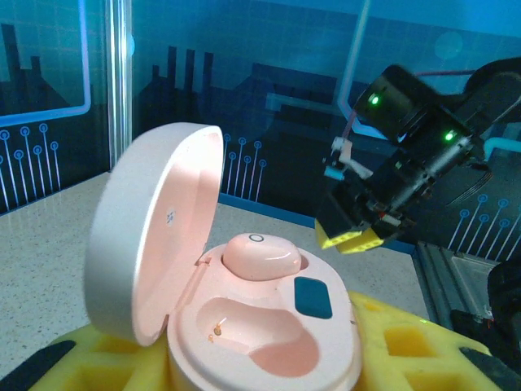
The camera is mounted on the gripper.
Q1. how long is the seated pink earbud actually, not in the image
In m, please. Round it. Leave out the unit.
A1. 0.02

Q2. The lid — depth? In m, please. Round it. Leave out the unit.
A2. 0.06

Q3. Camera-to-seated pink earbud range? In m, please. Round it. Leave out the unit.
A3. 0.09

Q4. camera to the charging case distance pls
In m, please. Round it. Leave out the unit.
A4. 0.08

